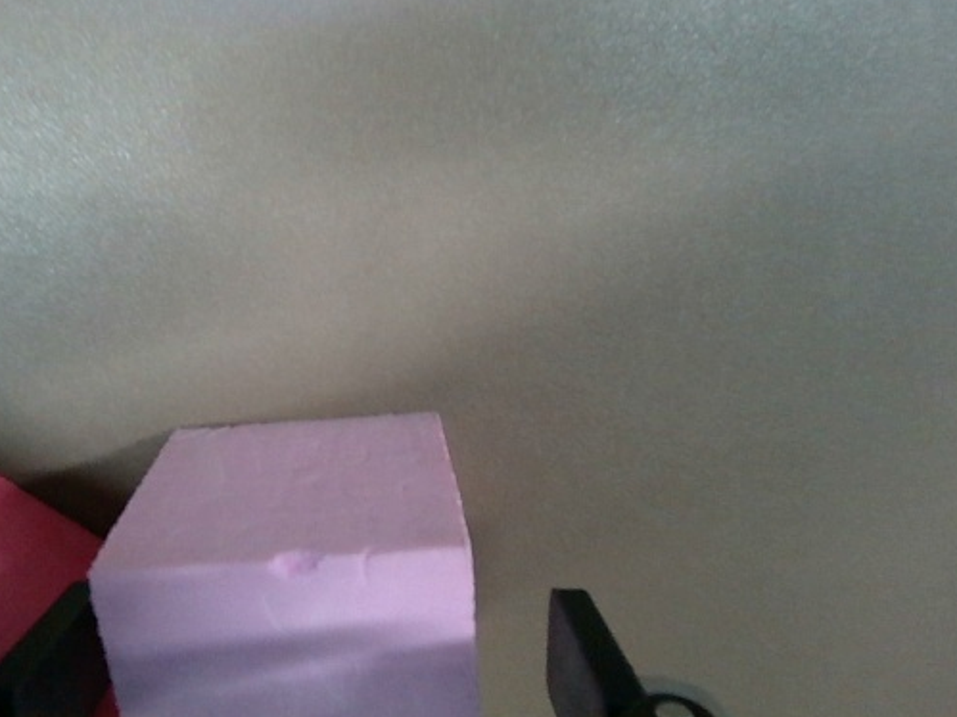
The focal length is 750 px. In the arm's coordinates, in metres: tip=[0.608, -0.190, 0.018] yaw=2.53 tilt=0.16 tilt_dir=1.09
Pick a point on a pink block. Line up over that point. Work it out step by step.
Pink block: pixel (298, 618)
Spot straight below the gripper: (331, 626)
Gap right in the picture ≈ -0.004 m
Gap up in the picture ≈ 0.027 m
Picture right, in the arm's axes = (cos(yaw), sin(yaw)) = (cos(2.53), sin(2.53)) = (-0.819, 0.574)
Picture up, in the arm's axes = (-sin(yaw), cos(yaw)) = (-0.574, -0.819)
Move = gap right × picture right + gap up × picture up = -0.004 × (-0.819, 0.574) + 0.027 × (-0.574, -0.819) = (-0.012, -0.024) m
Target = tip + move = (0.608, -0.190) + (-0.012, -0.024) = (0.596, -0.214) m
Distance to move = √((-0.012)² + (-0.024)²) = 0.027 m
Lined up before the move (within 0.02 m)? 0.027 ≥ 0.02, so no
